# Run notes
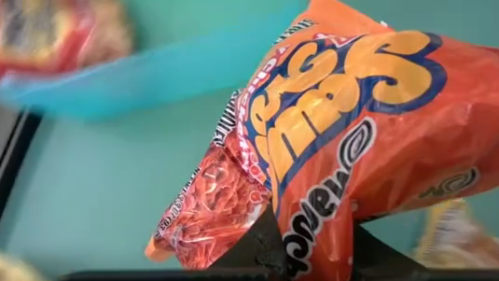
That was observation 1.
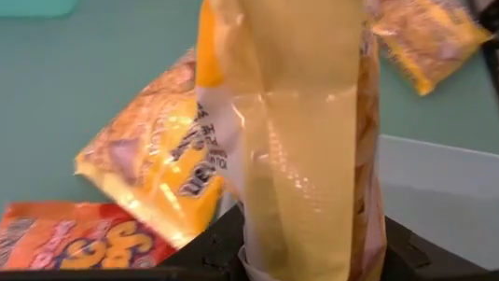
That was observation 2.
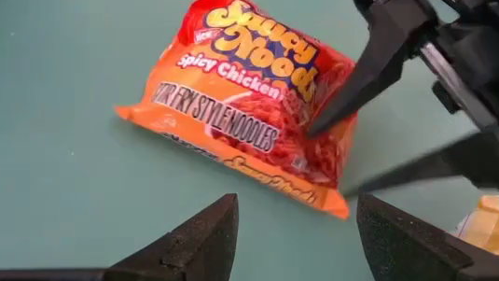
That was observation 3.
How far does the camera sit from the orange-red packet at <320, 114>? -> Somewhere near 0.174 m.
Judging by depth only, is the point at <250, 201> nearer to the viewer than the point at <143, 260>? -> No.
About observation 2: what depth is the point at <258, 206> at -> Depth: 0.061 m.
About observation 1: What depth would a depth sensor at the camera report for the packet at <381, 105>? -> Looks like 0.065 m.
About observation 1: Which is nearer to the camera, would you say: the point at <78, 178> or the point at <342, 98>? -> Should be the point at <342, 98>.
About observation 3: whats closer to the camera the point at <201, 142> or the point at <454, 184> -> It looks like the point at <201, 142> is nearer.
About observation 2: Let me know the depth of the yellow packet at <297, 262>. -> 0.060 m, roughly.
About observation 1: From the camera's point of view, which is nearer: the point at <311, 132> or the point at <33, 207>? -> Going with the point at <311, 132>.
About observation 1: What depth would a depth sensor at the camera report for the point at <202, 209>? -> Approximately 0.127 m.
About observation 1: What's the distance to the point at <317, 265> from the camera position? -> Looks like 0.063 m.
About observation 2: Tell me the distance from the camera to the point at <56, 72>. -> That's 0.284 m.
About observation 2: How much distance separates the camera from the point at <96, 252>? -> The point at <96, 252> sits about 0.193 m away.
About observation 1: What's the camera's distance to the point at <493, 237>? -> 0.148 m, roughly.
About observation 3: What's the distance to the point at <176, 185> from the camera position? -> I'd estimate 0.167 m.
